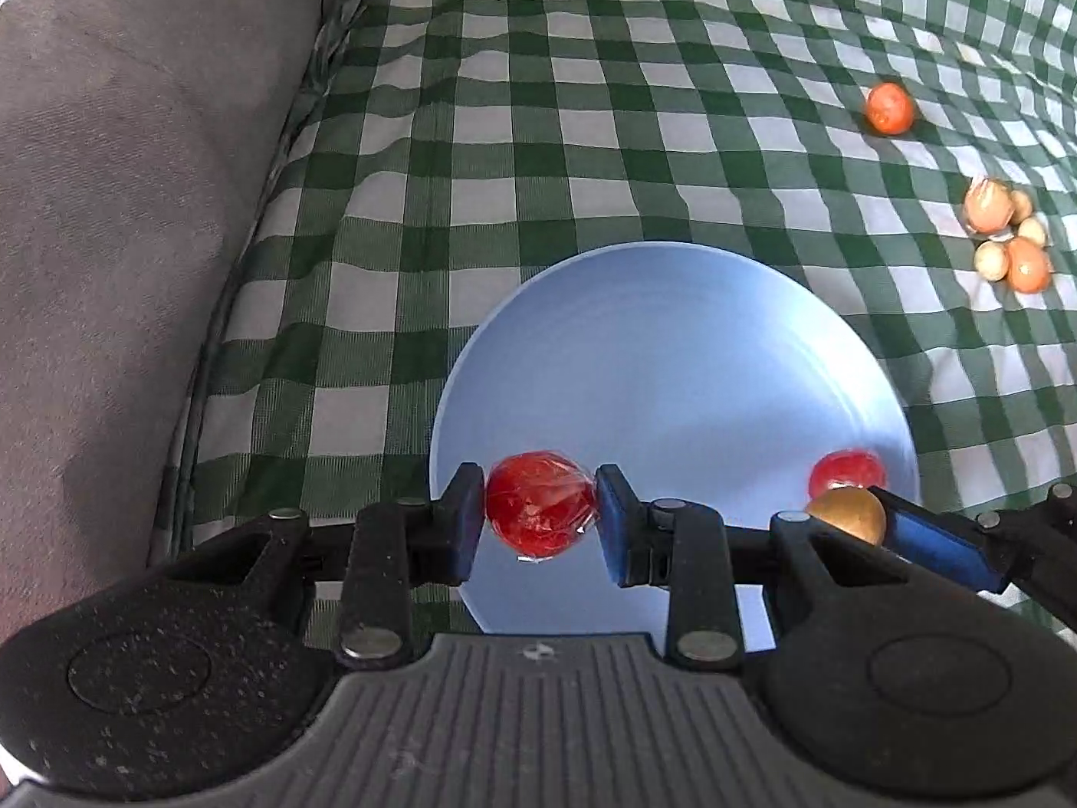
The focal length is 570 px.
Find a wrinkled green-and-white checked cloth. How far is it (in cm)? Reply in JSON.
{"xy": [636, 96], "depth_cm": 32.6}
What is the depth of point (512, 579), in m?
0.18
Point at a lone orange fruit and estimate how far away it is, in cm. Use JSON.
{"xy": [891, 108], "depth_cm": 31.6}
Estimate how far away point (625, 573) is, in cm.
10.1
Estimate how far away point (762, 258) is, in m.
0.28
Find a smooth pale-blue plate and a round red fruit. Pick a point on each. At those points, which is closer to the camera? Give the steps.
Smooth pale-blue plate: pixel (674, 349), depth ~ 23.5 cm
Round red fruit: pixel (542, 503), depth ~ 13.4 cm
Depths: 13.4 < 23.5
Answer: round red fruit
